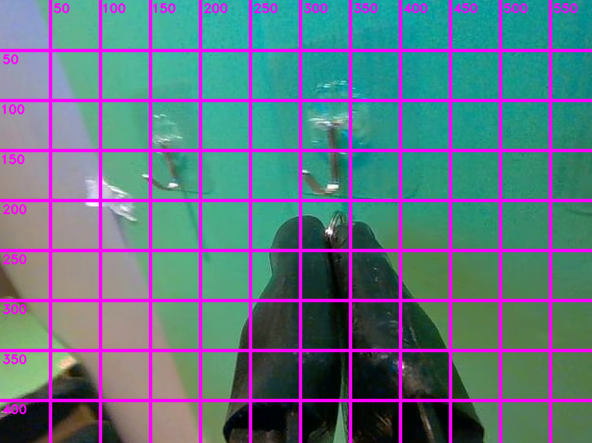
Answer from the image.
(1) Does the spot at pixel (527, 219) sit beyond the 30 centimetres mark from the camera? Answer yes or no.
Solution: no
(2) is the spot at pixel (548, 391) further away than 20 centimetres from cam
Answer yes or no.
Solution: no
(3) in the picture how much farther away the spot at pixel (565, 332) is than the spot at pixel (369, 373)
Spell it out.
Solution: six centimetres
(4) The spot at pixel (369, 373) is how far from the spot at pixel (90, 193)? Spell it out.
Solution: thirty-one centimetres
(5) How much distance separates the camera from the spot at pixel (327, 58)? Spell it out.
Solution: thirteen centimetres
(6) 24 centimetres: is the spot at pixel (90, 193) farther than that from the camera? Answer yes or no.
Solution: yes
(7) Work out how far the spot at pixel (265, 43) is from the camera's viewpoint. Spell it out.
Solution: fifteen centimetres
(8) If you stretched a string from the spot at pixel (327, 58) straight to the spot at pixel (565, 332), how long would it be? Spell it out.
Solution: twelve centimetres
